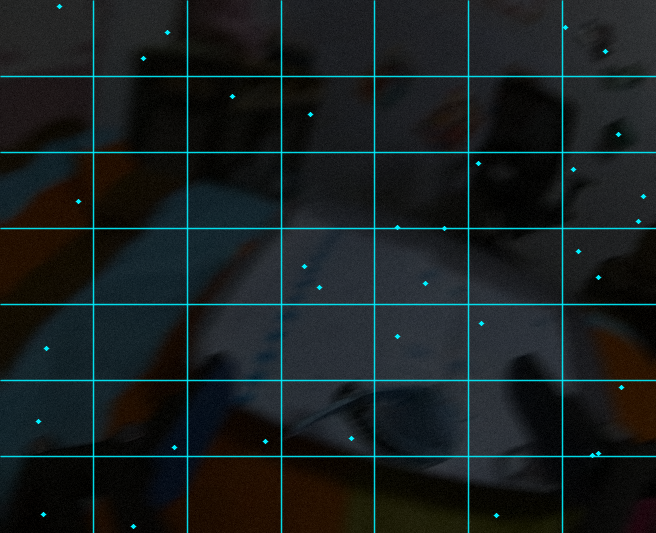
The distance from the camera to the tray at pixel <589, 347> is 0.301 metres.
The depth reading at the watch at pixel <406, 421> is 0.206 metres.
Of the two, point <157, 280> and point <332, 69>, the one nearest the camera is point <157, 280>.
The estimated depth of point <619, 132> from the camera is 1.503 metres.
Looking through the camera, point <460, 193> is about 2.039 metres away.
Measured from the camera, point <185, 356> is 0.269 metres away.
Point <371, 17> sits 1.663 metres from the camera.
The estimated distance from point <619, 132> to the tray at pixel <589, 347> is 2.099 metres.
